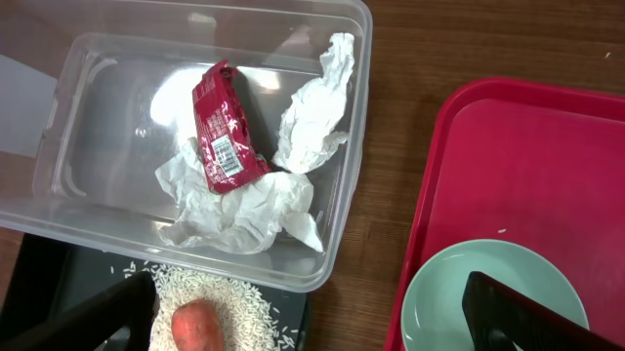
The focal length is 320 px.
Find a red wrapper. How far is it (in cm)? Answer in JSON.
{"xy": [235, 166], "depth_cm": 26.3}
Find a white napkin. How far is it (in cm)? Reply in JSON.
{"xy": [307, 141], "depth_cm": 25.5}
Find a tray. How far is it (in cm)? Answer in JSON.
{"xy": [523, 185], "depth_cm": 26.4}
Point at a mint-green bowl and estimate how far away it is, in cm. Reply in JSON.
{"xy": [435, 330], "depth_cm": 26.0}
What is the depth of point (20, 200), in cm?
30.4
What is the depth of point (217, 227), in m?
0.256
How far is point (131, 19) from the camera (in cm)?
29.0
